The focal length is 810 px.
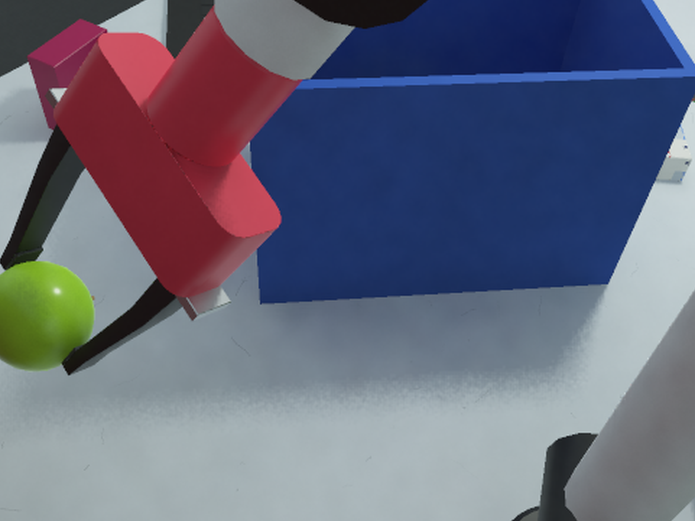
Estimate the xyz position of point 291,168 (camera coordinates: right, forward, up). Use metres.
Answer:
(-0.039, 0.555, 0.064)

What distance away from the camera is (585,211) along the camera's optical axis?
2.042ft

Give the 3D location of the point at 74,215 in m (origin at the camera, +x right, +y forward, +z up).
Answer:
(-0.245, 0.724, 0.040)

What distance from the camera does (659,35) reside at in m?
0.566

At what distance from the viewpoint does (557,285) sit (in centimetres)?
69.1

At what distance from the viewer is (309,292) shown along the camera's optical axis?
26.11 inches

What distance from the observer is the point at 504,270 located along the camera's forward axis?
66.8 cm

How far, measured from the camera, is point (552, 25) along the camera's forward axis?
28.18 inches

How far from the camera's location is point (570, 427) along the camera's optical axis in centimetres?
60.6

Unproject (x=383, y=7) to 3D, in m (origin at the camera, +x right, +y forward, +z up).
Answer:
(0.013, 0.277, 0.087)

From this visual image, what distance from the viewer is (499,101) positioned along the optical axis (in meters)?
0.529

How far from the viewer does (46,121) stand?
79.2 centimetres
